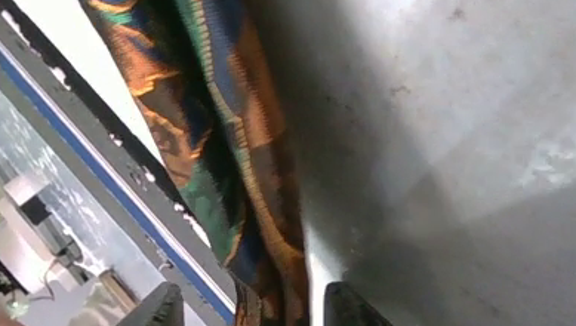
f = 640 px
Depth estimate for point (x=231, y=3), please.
Measured from the camera, point (x=231, y=3) is 8.5 cm away.
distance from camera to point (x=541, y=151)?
Judging by eye, point (x=541, y=151) is 7.0 cm from the camera.
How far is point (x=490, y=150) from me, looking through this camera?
From the viewpoint of this photo, point (x=490, y=150) is 7.7 cm away.
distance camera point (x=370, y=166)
Relative to the camera, point (x=370, y=166) sits at a depth of 10.1 cm.
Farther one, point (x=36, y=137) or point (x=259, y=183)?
Seen from the camera, of point (x=36, y=137) and point (x=259, y=183) the further one is point (x=36, y=137).
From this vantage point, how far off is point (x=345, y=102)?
The photo places point (x=345, y=102) at a depth of 9.4 cm.
